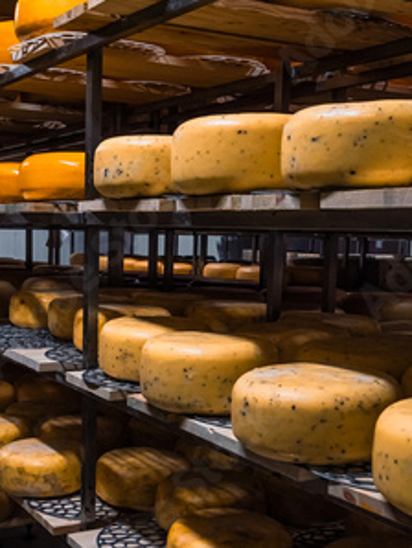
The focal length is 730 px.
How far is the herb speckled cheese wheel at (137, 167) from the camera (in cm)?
166.0
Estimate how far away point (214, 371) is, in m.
1.482
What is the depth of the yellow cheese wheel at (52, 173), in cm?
218.2
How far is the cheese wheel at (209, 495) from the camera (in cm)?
183.7
